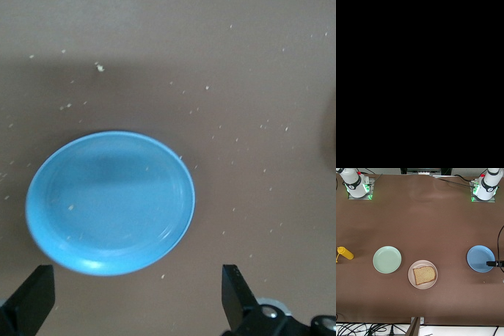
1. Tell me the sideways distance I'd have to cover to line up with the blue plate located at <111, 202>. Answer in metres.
Left by 0.05 m.
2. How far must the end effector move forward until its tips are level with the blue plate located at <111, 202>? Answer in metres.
0.19 m.
